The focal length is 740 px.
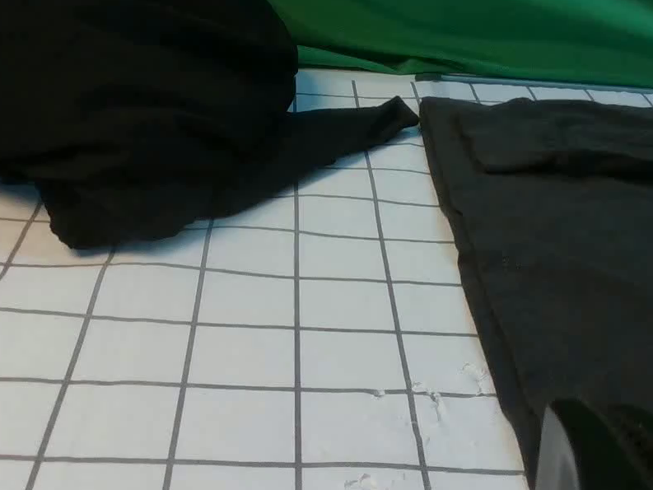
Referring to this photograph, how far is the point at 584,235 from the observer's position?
0.41 m

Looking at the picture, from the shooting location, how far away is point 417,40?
2.038 feet

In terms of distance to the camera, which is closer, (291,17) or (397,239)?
(397,239)

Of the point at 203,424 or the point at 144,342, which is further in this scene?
the point at 144,342

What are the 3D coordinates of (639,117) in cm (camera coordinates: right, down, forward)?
(23.2, -9.5, 55.7)

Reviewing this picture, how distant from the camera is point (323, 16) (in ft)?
2.00

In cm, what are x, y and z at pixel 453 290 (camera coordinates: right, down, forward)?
(6.5, 2.3, 38.1)

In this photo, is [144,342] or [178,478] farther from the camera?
[144,342]

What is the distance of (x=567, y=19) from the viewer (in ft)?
2.00

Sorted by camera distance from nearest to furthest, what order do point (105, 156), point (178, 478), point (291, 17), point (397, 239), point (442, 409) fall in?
point (178, 478) < point (442, 409) < point (105, 156) < point (397, 239) < point (291, 17)

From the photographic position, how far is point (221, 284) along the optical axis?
0.37 m

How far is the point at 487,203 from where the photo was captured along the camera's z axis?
1.460 feet

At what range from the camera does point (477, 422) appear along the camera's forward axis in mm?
306

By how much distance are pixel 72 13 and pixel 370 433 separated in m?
0.27

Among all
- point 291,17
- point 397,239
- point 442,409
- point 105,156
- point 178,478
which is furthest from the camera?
point 291,17

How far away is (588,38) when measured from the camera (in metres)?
0.62

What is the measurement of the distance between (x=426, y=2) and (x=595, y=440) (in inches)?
21.72

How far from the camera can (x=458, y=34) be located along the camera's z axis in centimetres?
62.0

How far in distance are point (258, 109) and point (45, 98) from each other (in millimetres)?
123

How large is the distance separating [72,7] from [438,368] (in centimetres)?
26.7

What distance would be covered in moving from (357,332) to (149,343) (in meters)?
0.10

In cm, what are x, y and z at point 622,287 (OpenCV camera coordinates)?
(14.9, 2.1, 37.8)

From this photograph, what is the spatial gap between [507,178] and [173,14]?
224 millimetres
